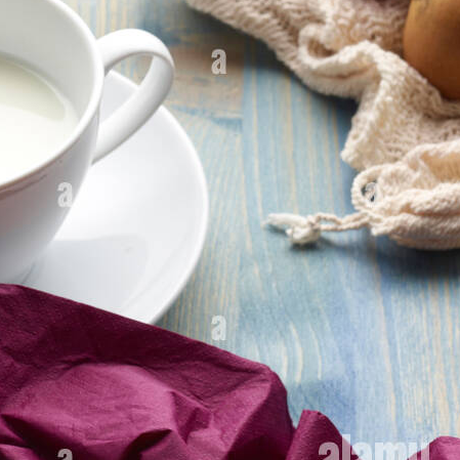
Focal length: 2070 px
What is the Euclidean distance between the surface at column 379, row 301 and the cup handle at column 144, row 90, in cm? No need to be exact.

Looks like 10 cm.

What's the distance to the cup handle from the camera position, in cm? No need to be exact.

Depth: 63 cm.

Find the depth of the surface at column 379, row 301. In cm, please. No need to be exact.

Depth: 66 cm.

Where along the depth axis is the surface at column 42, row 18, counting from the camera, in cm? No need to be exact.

That's 62 cm.

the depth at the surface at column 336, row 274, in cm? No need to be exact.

The surface at column 336, row 274 sits about 66 cm away.

